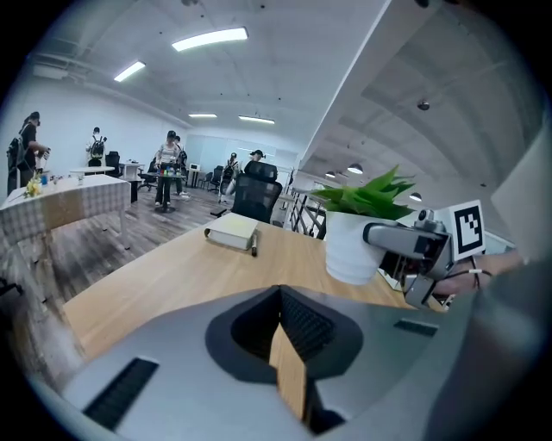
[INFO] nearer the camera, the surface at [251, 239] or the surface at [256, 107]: surface at [251, 239]
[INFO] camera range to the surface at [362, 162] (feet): 16.8
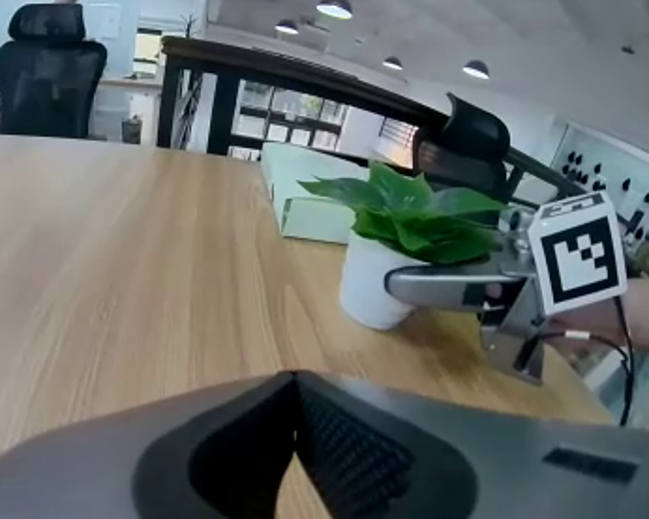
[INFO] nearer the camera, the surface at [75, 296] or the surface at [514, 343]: surface at [75, 296]
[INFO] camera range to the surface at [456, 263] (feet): 0.7
